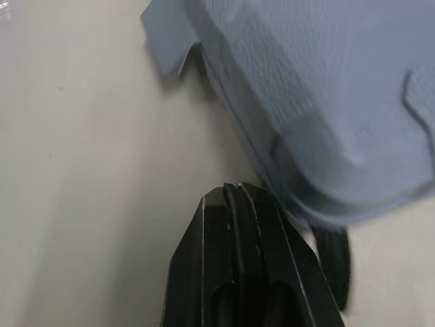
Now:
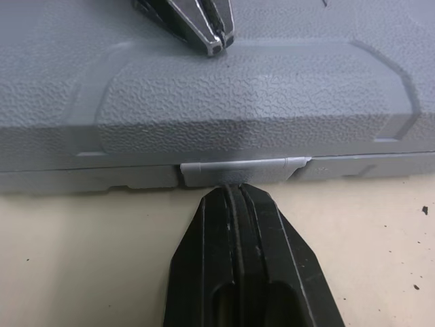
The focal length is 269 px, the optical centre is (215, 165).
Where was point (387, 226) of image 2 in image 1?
out of view
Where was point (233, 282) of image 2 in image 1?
on the gripper
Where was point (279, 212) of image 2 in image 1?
on the gripper
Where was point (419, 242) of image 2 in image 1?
out of view
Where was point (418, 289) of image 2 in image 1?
out of view
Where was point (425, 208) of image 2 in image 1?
out of view
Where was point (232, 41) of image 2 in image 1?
out of view
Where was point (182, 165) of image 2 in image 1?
moved
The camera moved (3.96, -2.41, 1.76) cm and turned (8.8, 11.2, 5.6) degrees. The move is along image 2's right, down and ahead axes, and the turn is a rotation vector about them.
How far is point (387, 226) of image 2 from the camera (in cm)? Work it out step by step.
Match in image 1: out of view, so can't triangulate
Estimated depth ~ 9.8 cm
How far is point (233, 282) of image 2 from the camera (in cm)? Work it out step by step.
Match in image 1: it moves with the camera, so can't triangulate
Estimated depth ~ 5.5 cm
